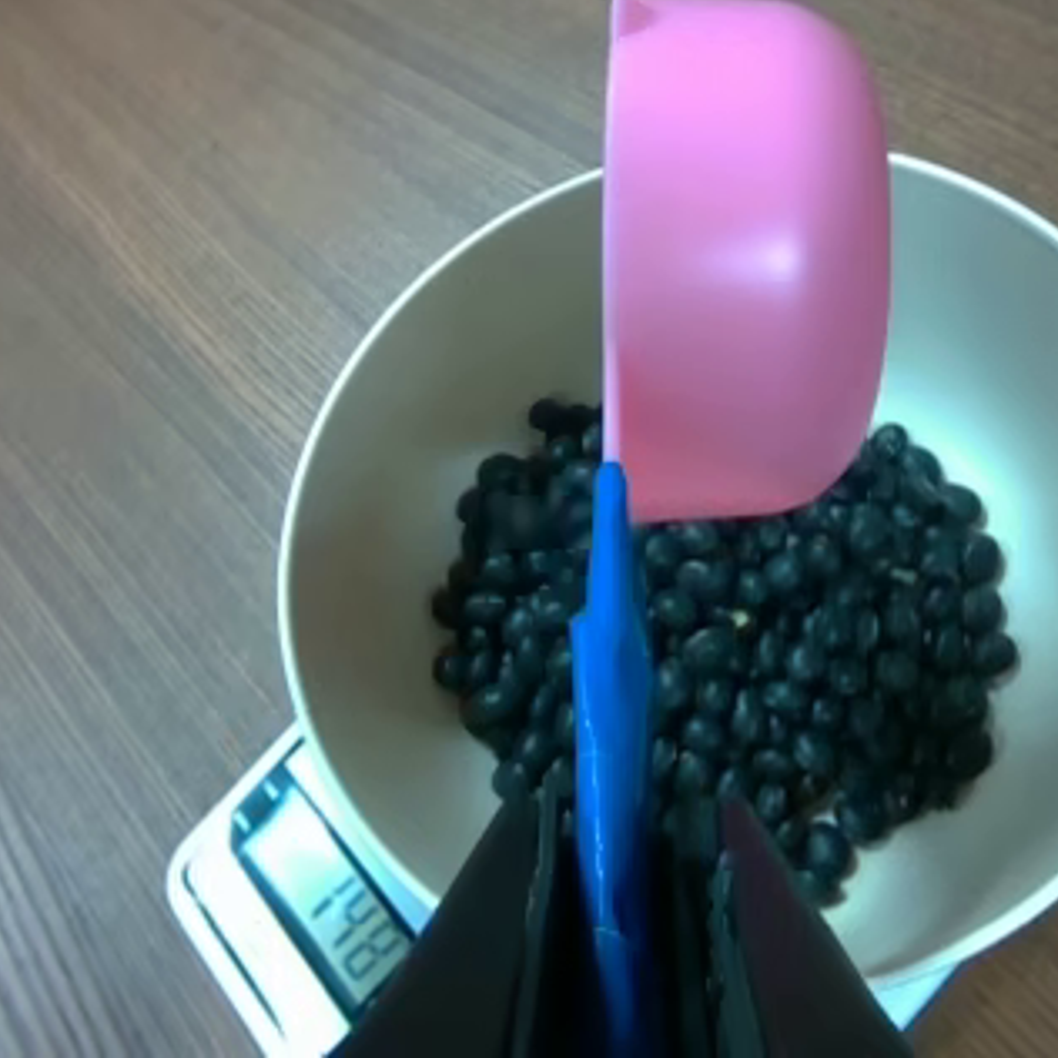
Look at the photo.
distance from camera to the white scale? A rough figure will do.

Around 26 cm.

distance from camera to the white bowl? A rough figure will do.

Around 22 cm.

distance from camera to the pink scoop? A rough figure will do.

Around 13 cm.

For my lab report, what is the width of the pink scoop? A rough figure will do.

Just about 4 cm.

Whats the length of the pink scoop
A rough figure will do.

Maybe 7 cm.

